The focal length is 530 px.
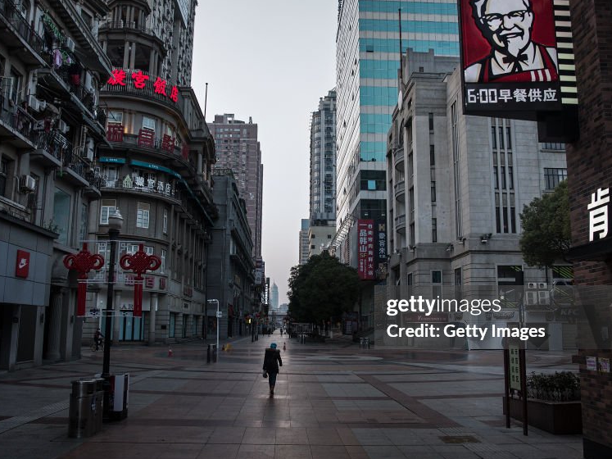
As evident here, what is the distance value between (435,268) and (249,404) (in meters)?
42.1

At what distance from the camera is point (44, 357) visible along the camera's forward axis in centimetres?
2743

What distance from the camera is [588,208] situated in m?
9.10

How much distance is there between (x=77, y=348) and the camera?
98.9 ft

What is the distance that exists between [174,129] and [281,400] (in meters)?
41.5

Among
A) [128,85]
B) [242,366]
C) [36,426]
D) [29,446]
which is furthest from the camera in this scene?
[128,85]

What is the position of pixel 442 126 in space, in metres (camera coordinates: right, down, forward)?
(14.61, -10.99, 56.70)

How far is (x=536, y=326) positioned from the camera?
13.0 m

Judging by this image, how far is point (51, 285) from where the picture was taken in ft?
87.9

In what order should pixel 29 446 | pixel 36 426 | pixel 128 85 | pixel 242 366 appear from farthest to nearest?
pixel 128 85, pixel 242 366, pixel 36 426, pixel 29 446

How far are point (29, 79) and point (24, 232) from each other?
7358mm

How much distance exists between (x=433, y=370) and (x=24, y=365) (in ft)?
64.9

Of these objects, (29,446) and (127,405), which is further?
(127,405)

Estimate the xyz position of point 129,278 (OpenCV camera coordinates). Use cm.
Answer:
(-1351, 372, 3995)

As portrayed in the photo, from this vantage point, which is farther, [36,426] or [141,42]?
[141,42]

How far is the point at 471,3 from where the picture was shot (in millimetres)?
10395

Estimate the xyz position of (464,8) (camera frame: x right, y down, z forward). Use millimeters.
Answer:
(3098, -4332, 10392)

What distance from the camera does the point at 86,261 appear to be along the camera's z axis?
15.7 m

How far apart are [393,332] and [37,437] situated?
7222mm

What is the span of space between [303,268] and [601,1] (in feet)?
214

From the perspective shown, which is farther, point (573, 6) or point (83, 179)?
point (83, 179)

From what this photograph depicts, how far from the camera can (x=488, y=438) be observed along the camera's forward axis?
1112cm

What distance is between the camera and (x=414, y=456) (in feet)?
31.3
